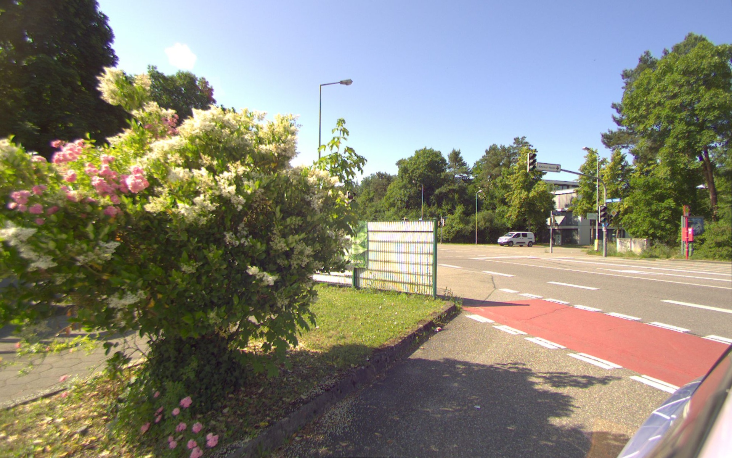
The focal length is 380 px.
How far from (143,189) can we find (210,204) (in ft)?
1.21

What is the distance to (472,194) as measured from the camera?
218ft

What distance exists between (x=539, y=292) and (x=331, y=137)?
22.0 ft

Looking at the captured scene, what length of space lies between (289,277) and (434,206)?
51.8 meters

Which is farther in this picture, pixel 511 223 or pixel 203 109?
pixel 511 223

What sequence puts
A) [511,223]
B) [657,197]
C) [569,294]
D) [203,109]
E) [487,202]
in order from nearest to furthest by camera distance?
[203,109] → [569,294] → [657,197] → [511,223] → [487,202]

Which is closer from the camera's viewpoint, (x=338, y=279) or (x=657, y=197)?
(x=338, y=279)

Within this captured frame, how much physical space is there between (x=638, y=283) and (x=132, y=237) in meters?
11.2

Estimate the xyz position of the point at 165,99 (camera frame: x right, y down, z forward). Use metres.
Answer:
(-1.32, -0.82, 2.56)

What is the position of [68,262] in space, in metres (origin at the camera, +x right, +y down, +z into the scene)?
(-1.62, 0.20, 2.09)

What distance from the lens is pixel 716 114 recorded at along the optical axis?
27289mm

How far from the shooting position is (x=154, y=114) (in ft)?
8.37

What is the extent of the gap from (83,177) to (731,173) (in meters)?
49.3

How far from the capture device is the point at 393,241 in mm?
7928

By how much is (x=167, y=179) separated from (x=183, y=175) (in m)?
0.09

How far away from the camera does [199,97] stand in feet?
7.57

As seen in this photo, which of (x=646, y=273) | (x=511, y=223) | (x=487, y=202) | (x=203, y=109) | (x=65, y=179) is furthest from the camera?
(x=487, y=202)

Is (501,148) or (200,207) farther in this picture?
(501,148)

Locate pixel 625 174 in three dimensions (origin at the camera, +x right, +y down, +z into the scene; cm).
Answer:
(2794, -507, 4007)

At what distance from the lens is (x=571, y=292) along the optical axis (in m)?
8.30

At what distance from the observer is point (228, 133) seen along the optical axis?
2638mm

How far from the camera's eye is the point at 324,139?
148 inches

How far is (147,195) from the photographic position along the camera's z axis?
2325mm
